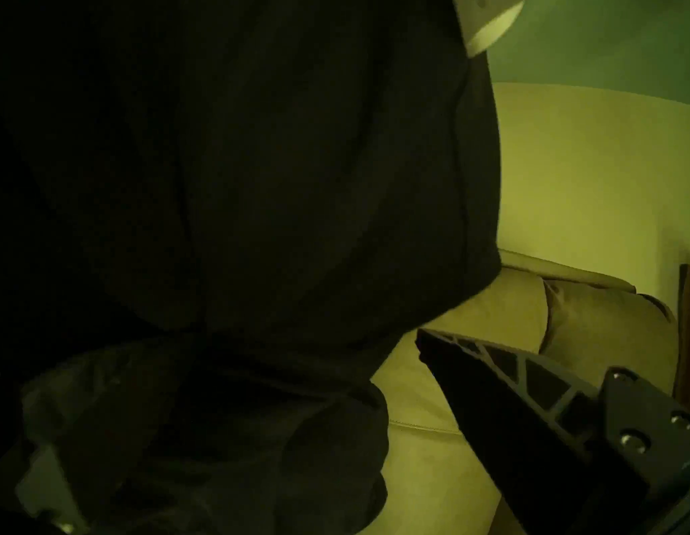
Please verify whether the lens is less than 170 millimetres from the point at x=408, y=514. no
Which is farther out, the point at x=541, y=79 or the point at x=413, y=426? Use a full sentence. Between the point at x=541, y=79 and the point at x=413, y=426, the greater distance from the camera belongs to the point at x=541, y=79.
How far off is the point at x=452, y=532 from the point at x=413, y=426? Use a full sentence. Measured in 3D, the distance from the point at x=413, y=426 to the point at x=452, y=532 is 188 millimetres.
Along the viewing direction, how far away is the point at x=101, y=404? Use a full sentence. Looking through the camera, the point at x=101, y=404 is about 62 millimetres away.
